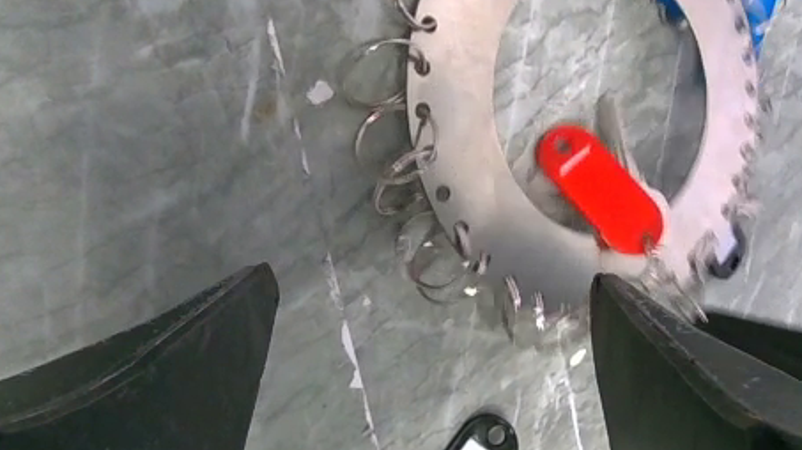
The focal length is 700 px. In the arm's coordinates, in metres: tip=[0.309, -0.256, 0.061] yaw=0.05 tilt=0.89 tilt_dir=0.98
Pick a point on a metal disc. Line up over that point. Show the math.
Metal disc: pixel (551, 259)
Spot straight below the gripper: (329, 236)
Error right in the picture: about 0.070 m
Error up in the picture: about -0.015 m
Picture right, in the arm's axes = (cos(yaw), sin(yaw)) = (cos(0.05), sin(0.05)) = (0.999, 0.050)
Picture up, in the arm's axes = (-sin(yaw), cos(yaw)) = (-0.050, 0.999)
Move = error right * picture right + error up * picture up = 0.070 * (0.999, 0.050) + (-0.015) * (-0.050, 0.999) = (0.071, -0.011) m
New position = tip + move = (0.309, -0.256) + (0.071, -0.011) = (0.380, -0.267) m
Length of the move = sqrt(0.071^2 + (-0.011)^2) = 0.072 m
Lined up before the move (within 0.02 m)? 0.072 >= 0.02, so no
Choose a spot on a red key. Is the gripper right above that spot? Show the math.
Red key: pixel (625, 215)
Spot straight below the gripper: (329, 236)
Error right in the picture: about 0.092 m
Error up in the picture: about -0.001 m
Picture right, in the arm's axes = (cos(yaw), sin(yaw)) = (cos(0.05), sin(0.05)) = (0.999, 0.050)
Picture up, in the arm's axes = (-sin(yaw), cos(yaw)) = (-0.050, 0.999)
Move = error right * picture right + error up * picture up = 0.092 * (0.999, 0.050) + (-0.001) * (-0.050, 0.999) = (0.092, 0.004) m
New position = tip + move = (0.309, -0.256) + (0.092, 0.004) = (0.401, -0.252) m
Length of the move = sqrt(0.092^2 + 0.004^2) = 0.092 m
Lined up (within 0.02 m)? 0.092 >= 0.02, so no
